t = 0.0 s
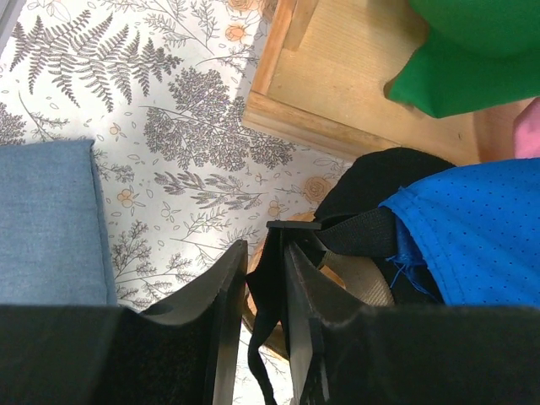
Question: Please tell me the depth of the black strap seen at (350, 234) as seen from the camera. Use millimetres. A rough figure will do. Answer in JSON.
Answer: {"answer_mm": 119}

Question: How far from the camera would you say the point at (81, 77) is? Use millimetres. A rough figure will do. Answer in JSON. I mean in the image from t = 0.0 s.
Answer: {"answer_mm": 314}

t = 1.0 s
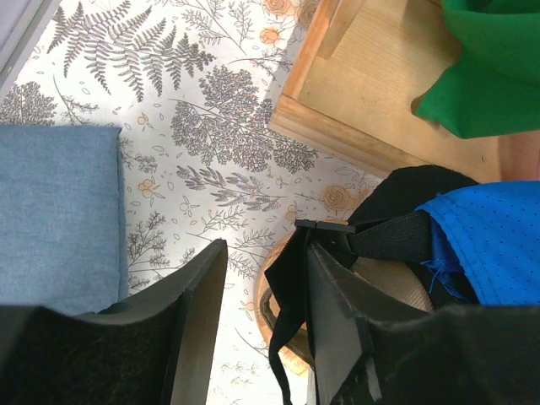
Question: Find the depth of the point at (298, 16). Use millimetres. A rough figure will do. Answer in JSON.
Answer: {"answer_mm": 356}

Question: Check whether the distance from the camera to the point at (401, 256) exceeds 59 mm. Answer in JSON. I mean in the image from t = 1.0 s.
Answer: {"answer": true}

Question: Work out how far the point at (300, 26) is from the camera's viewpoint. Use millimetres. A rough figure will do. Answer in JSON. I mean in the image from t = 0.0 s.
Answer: {"answer_mm": 308}

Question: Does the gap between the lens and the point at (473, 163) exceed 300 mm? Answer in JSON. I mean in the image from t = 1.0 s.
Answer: {"answer": true}

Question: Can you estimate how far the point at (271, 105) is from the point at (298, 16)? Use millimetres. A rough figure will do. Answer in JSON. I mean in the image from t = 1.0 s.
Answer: {"answer_mm": 107}

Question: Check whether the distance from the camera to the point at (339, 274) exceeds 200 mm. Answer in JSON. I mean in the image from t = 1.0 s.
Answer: {"answer": false}

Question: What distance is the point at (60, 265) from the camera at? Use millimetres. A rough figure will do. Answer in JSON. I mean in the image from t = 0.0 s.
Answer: {"answer_mm": 273}

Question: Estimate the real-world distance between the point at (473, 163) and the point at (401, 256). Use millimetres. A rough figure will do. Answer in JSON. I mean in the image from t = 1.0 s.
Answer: {"answer_mm": 314}

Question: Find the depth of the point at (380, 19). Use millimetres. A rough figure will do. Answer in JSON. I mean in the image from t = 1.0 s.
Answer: {"answer_mm": 366}

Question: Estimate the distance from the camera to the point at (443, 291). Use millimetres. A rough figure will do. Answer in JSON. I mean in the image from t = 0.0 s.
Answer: {"answer_mm": 105}

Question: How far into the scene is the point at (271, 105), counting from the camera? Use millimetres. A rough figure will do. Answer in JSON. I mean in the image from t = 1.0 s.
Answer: {"answer_mm": 341}

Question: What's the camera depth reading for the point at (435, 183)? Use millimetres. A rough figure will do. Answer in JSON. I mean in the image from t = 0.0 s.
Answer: {"answer_mm": 111}

